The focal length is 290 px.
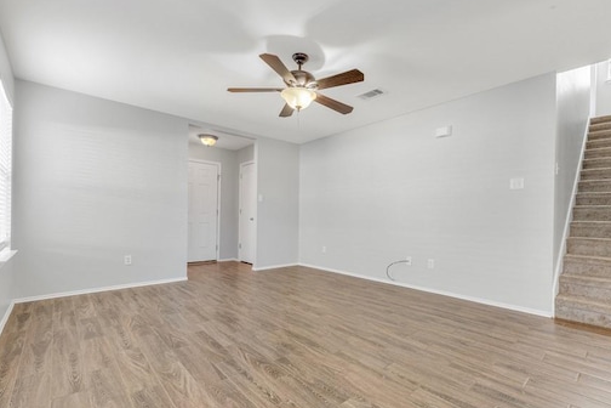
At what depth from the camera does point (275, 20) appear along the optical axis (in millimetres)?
2456

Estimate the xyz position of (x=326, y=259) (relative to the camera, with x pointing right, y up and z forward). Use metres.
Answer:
(0.44, -1.10, 5.68)

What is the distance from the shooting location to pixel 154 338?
2.55 metres

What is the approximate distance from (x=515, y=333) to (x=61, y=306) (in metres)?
4.78

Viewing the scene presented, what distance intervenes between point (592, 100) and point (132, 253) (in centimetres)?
827

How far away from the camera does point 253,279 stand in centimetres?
483

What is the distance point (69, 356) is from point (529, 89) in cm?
503

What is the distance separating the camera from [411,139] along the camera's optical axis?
4.40 m

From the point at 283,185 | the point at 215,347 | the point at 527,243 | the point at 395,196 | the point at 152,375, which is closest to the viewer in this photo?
the point at 152,375

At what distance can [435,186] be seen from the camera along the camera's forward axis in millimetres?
4051

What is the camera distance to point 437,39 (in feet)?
8.55

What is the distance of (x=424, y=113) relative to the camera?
167 inches

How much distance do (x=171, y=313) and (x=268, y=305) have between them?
1.03 m

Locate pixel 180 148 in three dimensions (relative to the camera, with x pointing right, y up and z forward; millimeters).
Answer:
(-1930, 834, 4831)

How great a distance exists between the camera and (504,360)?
204cm

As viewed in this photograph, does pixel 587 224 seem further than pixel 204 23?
Yes

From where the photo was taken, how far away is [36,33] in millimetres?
2844

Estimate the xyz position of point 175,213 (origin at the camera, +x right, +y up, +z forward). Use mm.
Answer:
(-2010, -168, 4768)

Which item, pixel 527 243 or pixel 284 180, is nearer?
pixel 527 243

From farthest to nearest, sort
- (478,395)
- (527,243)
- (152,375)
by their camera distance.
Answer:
(527,243) > (152,375) > (478,395)

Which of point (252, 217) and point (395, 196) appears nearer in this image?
point (395, 196)

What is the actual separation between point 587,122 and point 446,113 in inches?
104

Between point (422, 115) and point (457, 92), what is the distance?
637 millimetres
